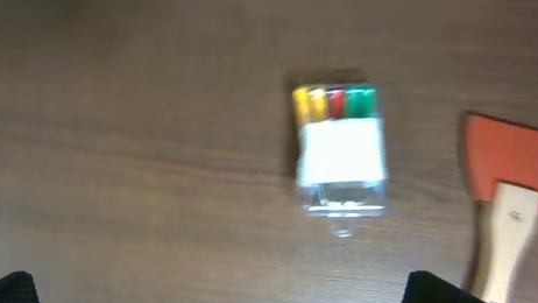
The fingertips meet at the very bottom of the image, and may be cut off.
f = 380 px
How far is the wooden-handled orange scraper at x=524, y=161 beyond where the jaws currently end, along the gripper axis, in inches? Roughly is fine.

About 8 inches.

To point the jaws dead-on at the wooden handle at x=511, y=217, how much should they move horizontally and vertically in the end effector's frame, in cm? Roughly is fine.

To center the wooden handle at x=511, y=217 on the tool axis, the gripper moves 24 centimeters to the right and 11 centimeters down.

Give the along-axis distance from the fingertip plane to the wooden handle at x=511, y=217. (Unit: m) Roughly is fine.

0.19 meters or so.

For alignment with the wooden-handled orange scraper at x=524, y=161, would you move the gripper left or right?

Right for the wooden-handled orange scraper at x=524, y=161.

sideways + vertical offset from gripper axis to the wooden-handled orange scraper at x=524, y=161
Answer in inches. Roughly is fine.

Move 10 inches to the right and 3 inches down.

